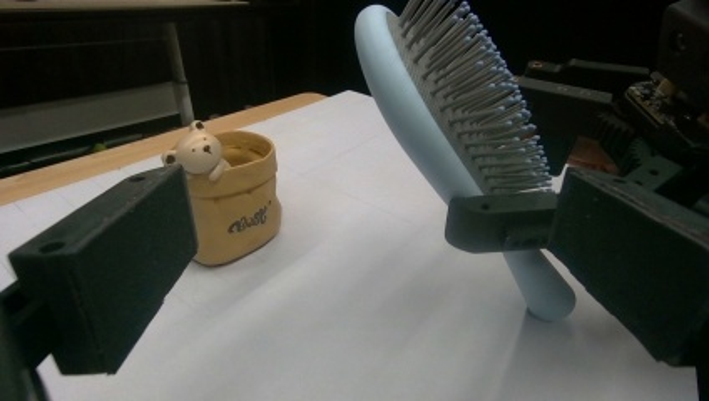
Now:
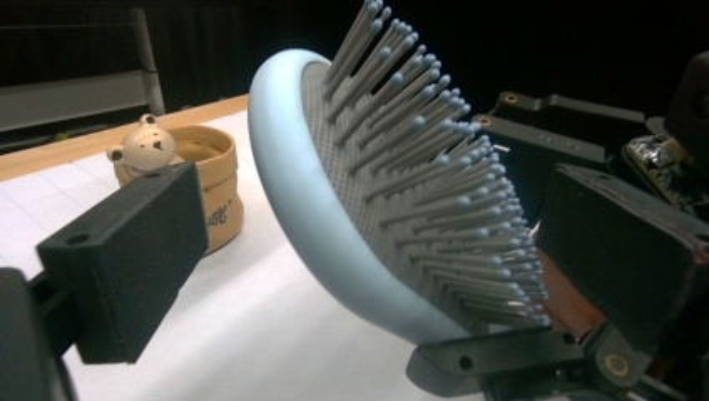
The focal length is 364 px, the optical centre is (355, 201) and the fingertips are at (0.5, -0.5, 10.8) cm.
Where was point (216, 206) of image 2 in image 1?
[257, 207]
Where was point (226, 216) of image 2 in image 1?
[266, 216]
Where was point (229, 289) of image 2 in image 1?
[270, 287]
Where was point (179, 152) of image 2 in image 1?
[224, 156]
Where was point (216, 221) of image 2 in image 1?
[257, 221]
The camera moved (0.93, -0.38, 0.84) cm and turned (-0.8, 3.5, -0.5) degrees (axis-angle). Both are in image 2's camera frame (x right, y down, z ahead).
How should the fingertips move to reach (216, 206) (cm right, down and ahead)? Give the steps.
Match in image 1: (257, 207)
Lens distortion: small
Without the rotation = (257, 207) rotated by (0.8, -3.5, 0.5) degrees = (233, 201)
Shift in x = 233 - 216 = 17 px
Pixels from centre = 233 - 355 = -122 px
Depth = (focal length × move right - pixels from centre × move ahead) / shift = (364 × 0.93 - (-122) × 0.84) / 17 = (338.52 - (-102.48)) / 17 = 441 / 17 = 25.9 cm
Right of the camera = (x - centre x) × depth / focal length = (216 - 355) × 25.9 / 364 = -9.9 cm
Down from the camera = (y - centre y) × depth / focal length = (206 - 201) × 25.9 / 364 = 0.4 cm
Offset = (right, down, depth) - fingertips = (-9.9, 0.4, 25.9) - (0.5, -0.5, 10.8) = (-10.4, 0.9, 15.1) cm
Between the fingers? no
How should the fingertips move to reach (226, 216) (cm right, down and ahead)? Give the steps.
Match in image 1: (266, 216)
Lens distortion: small
Without the rotation = (266, 216) rotated by (0.8, -3.5, 0.5) degrees = (242, 210)
Shift in x = 242 - 226 = 16 px
Pixels from centre = 242 - 355 = -113 px
Depth = (focal length × move right - pixels from centre × move ahead) / shift = (364 × 0.93 - (-113) × 0.84) / 16 = (338.52 - (-94.92)) / 16 = 433.44 / 16 = 27.1 cm
Right of the camera = (x - centre x) × depth / focal length = (226 - 355) × 27.1 / 364 = -9.6 cm
Down from the camera = (y - centre y) × depth / focal length = (216 - 201) × 27.1 / 364 = 1.1 cm
Offset = (right, down, depth) - fingertips = (-9.6, 1.1, 27.1) - (0.5, -0.5, 10.8) = (-10.1, 1.6, 16.3) cm
Between the fingers? no
